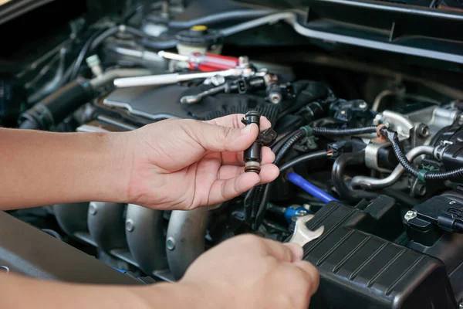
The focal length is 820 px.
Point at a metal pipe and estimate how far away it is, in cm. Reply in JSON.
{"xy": [393, 175], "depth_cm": 98.7}
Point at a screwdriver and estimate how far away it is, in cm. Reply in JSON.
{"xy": [204, 61], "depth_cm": 121.7}
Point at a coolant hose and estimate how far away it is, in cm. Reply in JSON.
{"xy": [57, 105], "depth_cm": 130.2}
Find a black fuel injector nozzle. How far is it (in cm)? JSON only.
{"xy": [258, 144], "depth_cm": 91.6}
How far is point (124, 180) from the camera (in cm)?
93.9
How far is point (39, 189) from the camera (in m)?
0.918
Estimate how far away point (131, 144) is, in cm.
95.1
